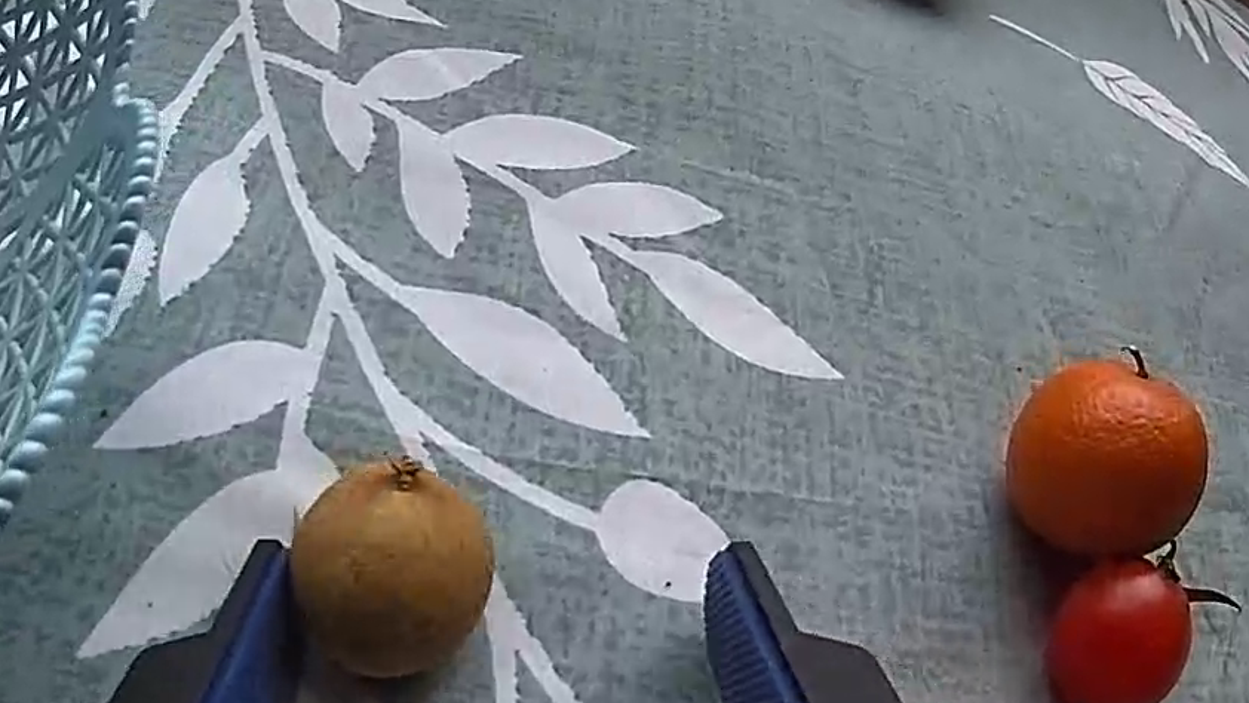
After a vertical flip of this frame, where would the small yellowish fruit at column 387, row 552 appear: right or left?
Left

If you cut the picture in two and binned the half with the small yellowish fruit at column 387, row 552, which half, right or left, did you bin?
Left

